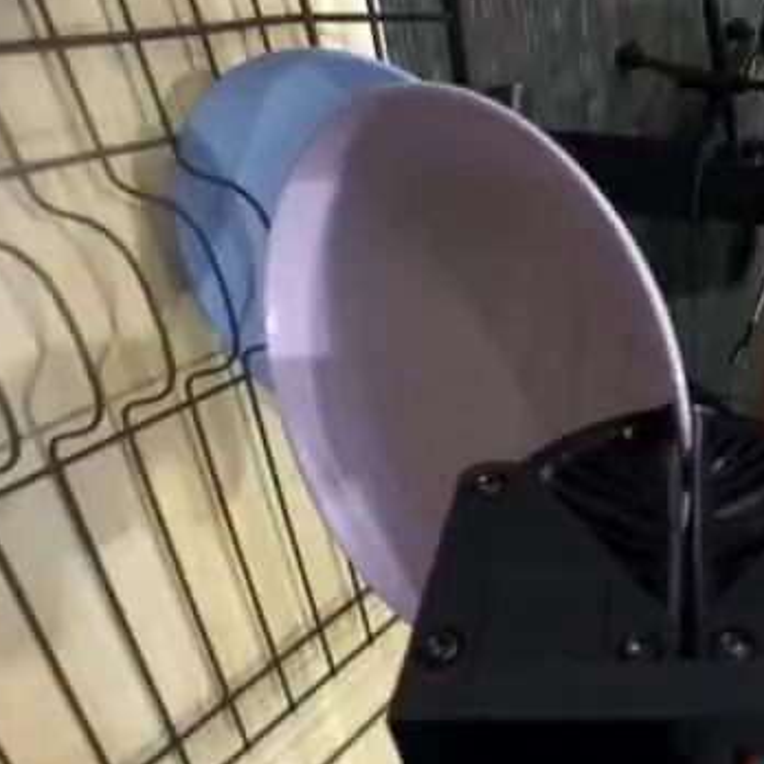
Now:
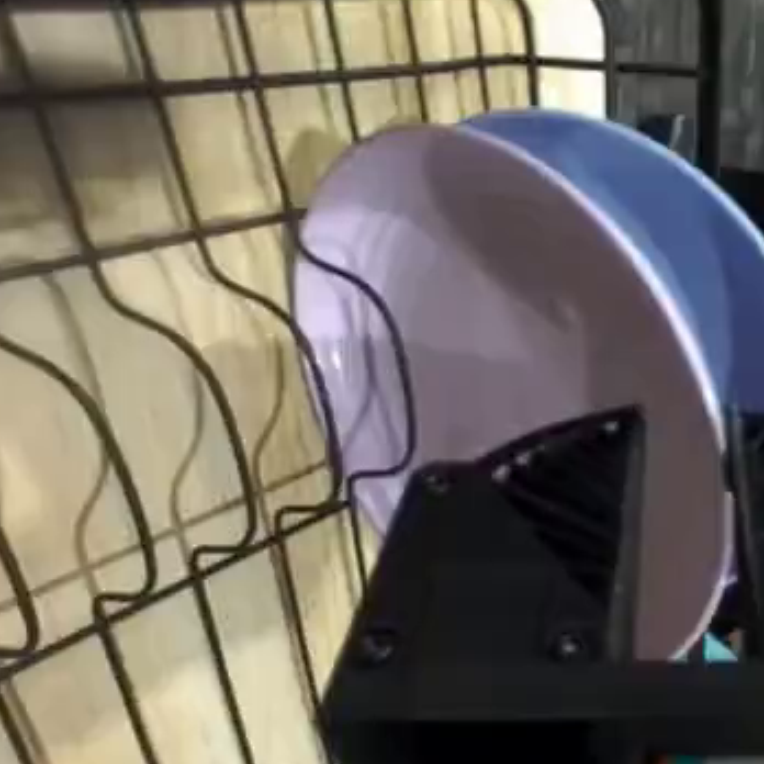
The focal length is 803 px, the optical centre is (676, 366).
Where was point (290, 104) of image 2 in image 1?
[91, 62]
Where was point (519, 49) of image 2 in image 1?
[296, 8]
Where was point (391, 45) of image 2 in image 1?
[177, 8]
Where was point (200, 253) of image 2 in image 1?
[24, 186]
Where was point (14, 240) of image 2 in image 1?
out of view
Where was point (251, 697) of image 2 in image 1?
[124, 578]
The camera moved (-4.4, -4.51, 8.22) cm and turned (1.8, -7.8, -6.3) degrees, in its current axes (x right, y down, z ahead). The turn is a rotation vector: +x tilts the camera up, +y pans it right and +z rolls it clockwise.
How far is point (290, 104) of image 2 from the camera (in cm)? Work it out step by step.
Same point in image 1: (91, 62)
Lens distortion: small
Without the rotation = (91, 62) rotated by (-1.8, 7.8, 6.3) degrees = (280, 62)
Shift in y = 62 − 104 = -42 px
Pixels from centre = 62 − 366 = -304 px
Depth = (focal length × move down − pixels from centre × move ahead) / shift = (803 × (-4.51) − (-304) × 8.22) / (-42) = (-3621.53 − (-2498.88)) / (-42) = -1122.65 / (-42) = 26.7 cm
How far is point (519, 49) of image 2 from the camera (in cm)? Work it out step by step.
Same point in image 1: (296, 8)
Lens distortion: small
Without the rotation = (296, 8) rotated by (-1.8, 7.8, 6.3) degrees = (463, 23)
Shift in x = 463 − 519 = -56 px
Pixels from centre = 463 − 676 = -213 px
Depth = (focal length × move right − pixels from centre × move ahead) / shift = (803 × (-4.4) − (-213) × 8.22) / (-56) = (-3533.2 − (-1750.86)) / (-56) = -1782.34 / (-56) = 31.8 cm
